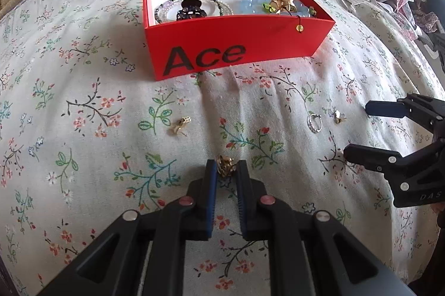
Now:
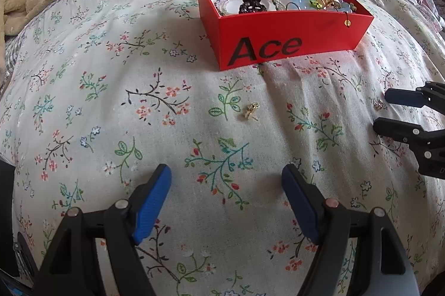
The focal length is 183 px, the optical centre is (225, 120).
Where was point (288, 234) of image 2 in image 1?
[215, 254]
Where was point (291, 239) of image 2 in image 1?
[219, 258]
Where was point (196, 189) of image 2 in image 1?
[125, 204]
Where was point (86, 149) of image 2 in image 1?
[33, 158]
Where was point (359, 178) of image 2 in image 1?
[301, 199]
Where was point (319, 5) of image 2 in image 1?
[272, 9]
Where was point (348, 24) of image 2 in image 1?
[300, 29]
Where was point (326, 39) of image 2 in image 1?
[275, 45]
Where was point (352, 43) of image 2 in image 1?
[309, 49]
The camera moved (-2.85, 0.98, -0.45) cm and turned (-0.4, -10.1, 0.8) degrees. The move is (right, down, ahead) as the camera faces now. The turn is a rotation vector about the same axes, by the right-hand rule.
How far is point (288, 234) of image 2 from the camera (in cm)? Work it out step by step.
Match in image 1: (215, 254)
Lens distortion: too large to triangulate
Depth ≈ 9.5 cm
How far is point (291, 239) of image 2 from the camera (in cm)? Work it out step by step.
Match in image 1: (219, 258)
Lens distortion: too large to triangulate
Depth ≈ 9.3 cm
